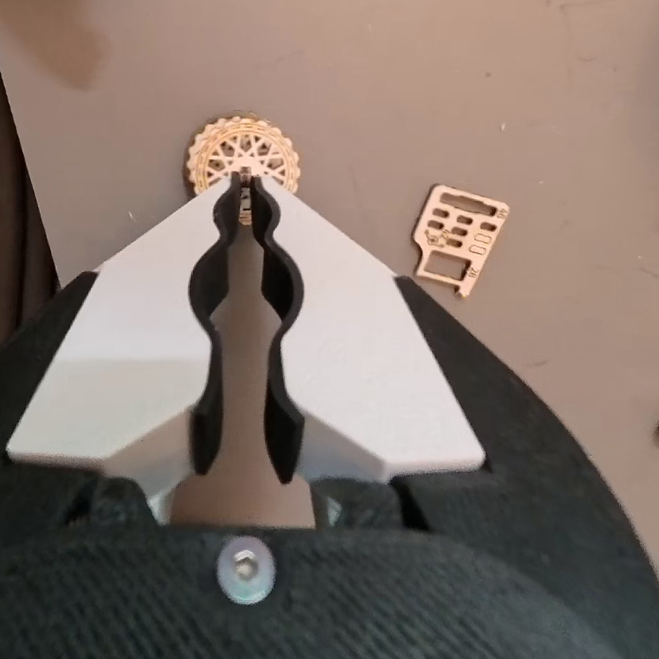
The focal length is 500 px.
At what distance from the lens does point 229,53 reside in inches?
5.67

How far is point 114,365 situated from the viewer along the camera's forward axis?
0.075m

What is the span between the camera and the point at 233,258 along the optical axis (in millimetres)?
181

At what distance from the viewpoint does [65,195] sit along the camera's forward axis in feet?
0.520

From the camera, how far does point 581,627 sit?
0.058 m

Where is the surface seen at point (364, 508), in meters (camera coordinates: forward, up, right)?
(0.065, -0.019, 0.003)

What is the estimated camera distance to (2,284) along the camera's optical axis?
0.183 meters

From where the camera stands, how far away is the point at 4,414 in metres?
0.066

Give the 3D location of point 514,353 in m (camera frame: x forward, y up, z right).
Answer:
(0.220, -0.006, 0.070)

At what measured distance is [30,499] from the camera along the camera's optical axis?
0.196 feet

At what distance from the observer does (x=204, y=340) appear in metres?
0.080

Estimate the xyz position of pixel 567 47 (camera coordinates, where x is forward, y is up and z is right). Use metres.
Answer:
(0.161, 0.092, 0.076)
